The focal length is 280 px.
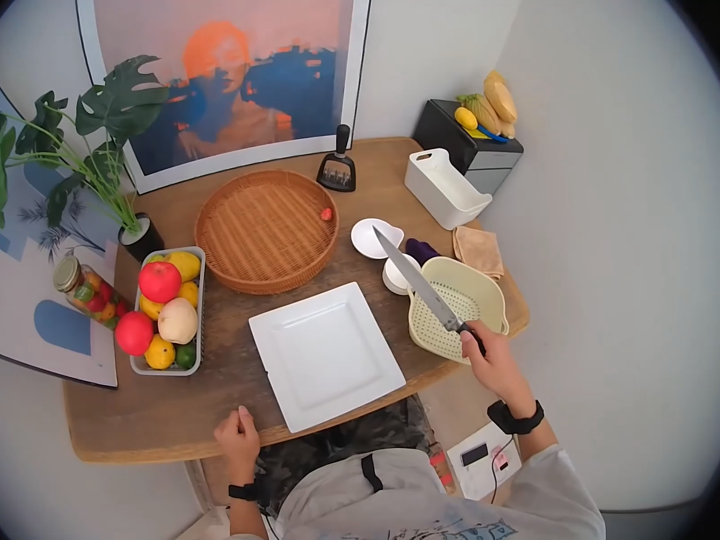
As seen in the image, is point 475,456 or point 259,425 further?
point 475,456

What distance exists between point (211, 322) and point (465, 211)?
651mm

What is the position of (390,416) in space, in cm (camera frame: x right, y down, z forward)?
(7.4, 33.3, 56.4)

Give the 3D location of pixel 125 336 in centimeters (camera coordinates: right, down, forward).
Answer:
(-40.1, 11.6, 33.8)

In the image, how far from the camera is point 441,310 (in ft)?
1.305

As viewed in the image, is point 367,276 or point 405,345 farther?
point 367,276

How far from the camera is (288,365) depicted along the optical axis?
485 millimetres

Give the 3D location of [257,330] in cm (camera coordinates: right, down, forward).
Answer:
(-19.7, 11.7, 49.9)

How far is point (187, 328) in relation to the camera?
0.377m

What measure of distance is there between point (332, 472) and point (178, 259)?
20.70 inches

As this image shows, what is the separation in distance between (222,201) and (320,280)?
0.349m

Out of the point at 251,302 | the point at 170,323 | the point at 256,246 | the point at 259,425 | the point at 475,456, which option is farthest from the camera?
the point at 475,456

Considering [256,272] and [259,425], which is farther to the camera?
[256,272]

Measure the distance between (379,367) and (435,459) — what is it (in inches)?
30.10

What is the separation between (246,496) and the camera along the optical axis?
31.5 centimetres

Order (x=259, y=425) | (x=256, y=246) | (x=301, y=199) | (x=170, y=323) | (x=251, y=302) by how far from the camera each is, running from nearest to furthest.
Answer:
(x=170, y=323)
(x=259, y=425)
(x=251, y=302)
(x=256, y=246)
(x=301, y=199)

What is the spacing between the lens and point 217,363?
1.541 feet

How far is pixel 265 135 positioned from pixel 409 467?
0.891 metres

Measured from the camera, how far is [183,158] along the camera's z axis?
613mm

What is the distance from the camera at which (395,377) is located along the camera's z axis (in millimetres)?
501

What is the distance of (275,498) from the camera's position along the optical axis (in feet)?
1.343

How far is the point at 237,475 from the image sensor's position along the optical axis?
13.38 inches

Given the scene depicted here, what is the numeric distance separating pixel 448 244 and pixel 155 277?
26.61 inches
